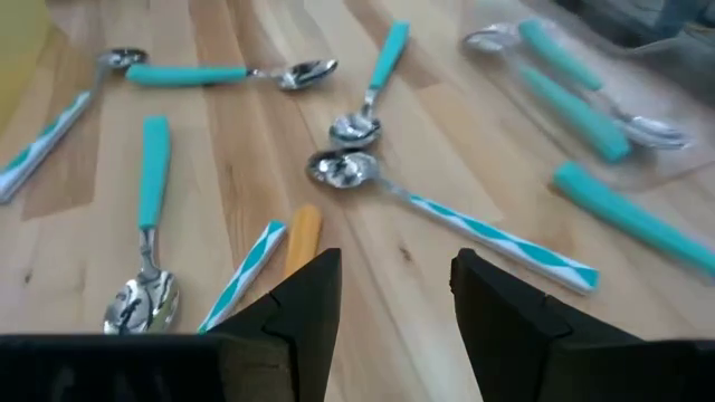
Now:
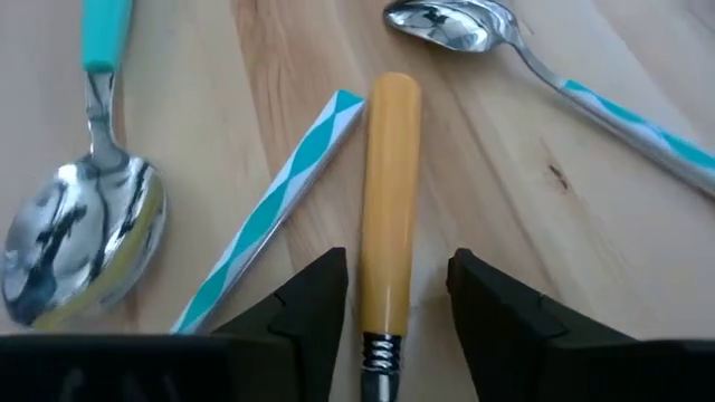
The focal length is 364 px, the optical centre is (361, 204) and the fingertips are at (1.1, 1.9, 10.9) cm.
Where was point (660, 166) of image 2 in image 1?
[472, 240]
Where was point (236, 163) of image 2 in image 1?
[215, 269]
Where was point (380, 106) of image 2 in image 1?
[296, 228]
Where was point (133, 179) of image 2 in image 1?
[163, 283]
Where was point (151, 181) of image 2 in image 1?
[171, 283]
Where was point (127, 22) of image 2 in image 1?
[162, 197]
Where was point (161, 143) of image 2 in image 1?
[177, 261]
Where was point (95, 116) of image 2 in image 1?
[144, 252]
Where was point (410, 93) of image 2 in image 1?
[314, 216]
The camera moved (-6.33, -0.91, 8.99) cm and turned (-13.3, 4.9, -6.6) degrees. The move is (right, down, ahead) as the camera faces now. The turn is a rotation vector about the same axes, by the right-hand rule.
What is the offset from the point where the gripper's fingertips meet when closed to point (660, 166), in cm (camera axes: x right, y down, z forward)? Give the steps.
Match in image 1: (472, 240)
Lens distortion: small
Without the rotation = (472, 240) rotated by (13.3, -4.9, 6.6) degrees = (439, 166)
Disparity in x = 439 - 660 = -221 px
Pixels from centre = 439 - 361 = 78 px
Depth = (focal length * move right - pixels from centre * move ahead) / disparity = (364 * (-6.33) - 78 * 8.99) / (-221) = (-2304.12 - 701.22) / (-221) = -3005.34 / (-221) = 13.6 cm
Right of the camera = (x - centre x) * depth / focal length = (660 - 361) * 13.6 / 364 = 11.2 cm
Down from the camera = (y - centre y) * depth / focal length = (166 - 204) * 13.6 / 364 = -1.4 cm
Offset = (right, down, depth) - fingertips = (11.2, -1.4, 13.6) - (1.1, 1.9, 10.9) = (10.1, -3.3, 2.7) cm
Between the fingers? no
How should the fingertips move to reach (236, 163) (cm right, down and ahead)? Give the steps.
Match in image 1: (215, 269)
Lens distortion: small
Without the rotation = (215, 269) rotated by (13.3, -4.9, 6.6) degrees = (177, 165)
Disparity in x = 177 - 236 = -59 px
Pixels from centre = 177 - 361 = -184 px
Depth = (focal length * move right - pixels from centre * move ahead) / disparity = (364 * (-6.33) - (-184) * 8.99) / (-59) = (-2304.12 - (-1654.16)) / (-59) = -649.96 / (-59) = 11.0 cm
Right of the camera = (x - centre x) * depth / focal length = (236 - 361) * 11.0 / 364 = -3.8 cm
Down from the camera = (y - centre y) * depth / focal length = (163 - 204) * 11.0 / 364 = -1.2 cm
Offset = (right, down, depth) - fingertips = (-3.8, -1.2, 11.0) - (1.1, 1.9, 10.9) = (-4.9, -3.1, 0.1) cm
Between the fingers? no
